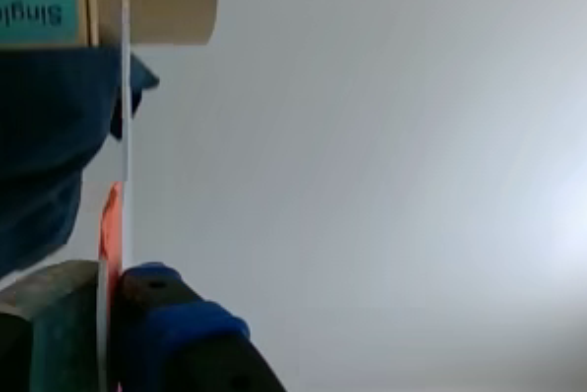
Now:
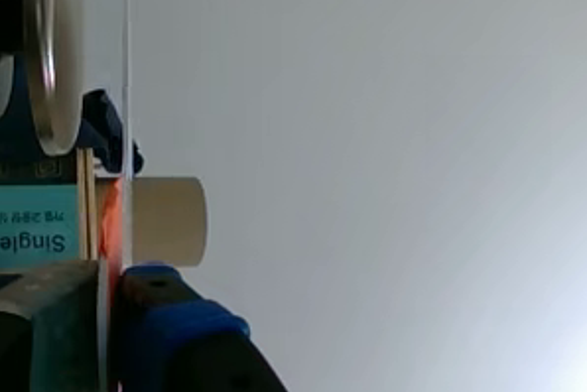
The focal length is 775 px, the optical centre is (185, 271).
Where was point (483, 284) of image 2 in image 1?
[506, 73]
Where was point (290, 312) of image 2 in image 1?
[301, 102]
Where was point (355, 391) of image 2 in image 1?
[364, 185]
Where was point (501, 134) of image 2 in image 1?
out of view
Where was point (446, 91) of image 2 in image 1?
out of view
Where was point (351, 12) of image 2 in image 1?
out of view
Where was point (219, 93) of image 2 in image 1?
out of view
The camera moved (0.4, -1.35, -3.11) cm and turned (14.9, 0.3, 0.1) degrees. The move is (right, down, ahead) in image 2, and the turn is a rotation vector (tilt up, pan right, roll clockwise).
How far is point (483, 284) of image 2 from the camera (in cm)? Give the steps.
In image 1: (506, 73)
Lens distortion: small
Corrected for the turn = (506, 73) rotated by (-14.9, -0.3, -0.1) degrees = (491, 278)
Shift in x = 491 - 483 = 8 px, too small to triangulate
Depth ≈ 133.5 cm
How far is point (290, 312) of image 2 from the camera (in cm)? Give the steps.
In image 1: (301, 102)
Lens distortion: small
Corrected for the turn = (301, 102) rotated by (-14.9, -0.3, -0.1) degrees = (294, 306)
Shift in y = 306 - 312 = -6 px, too small to triangulate
Depth ≈ 139.1 cm
